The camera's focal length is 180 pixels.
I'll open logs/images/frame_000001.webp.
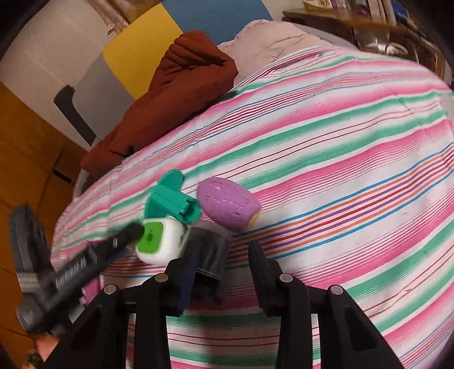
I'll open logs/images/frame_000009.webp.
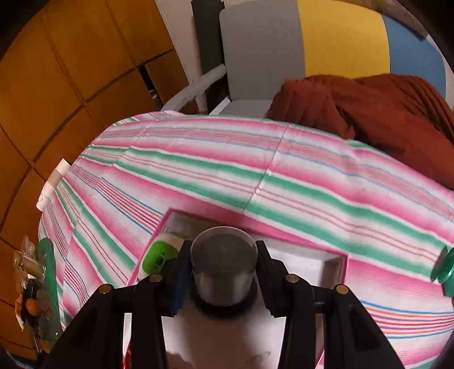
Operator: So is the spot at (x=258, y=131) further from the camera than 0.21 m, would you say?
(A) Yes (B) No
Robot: (A) Yes
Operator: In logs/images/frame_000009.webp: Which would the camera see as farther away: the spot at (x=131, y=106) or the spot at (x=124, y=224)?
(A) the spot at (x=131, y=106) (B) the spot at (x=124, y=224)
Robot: (A) the spot at (x=131, y=106)
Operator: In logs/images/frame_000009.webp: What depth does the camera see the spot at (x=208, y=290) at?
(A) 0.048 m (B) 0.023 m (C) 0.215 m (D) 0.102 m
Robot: (D) 0.102 m
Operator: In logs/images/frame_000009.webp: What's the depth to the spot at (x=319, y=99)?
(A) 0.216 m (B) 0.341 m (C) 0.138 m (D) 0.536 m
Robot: (A) 0.216 m
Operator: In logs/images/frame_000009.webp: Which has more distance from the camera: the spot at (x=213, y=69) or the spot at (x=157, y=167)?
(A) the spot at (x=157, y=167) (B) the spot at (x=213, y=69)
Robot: (B) the spot at (x=213, y=69)
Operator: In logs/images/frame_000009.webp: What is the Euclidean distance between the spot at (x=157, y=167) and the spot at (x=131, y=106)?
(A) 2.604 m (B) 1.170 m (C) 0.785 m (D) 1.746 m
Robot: (C) 0.785 m
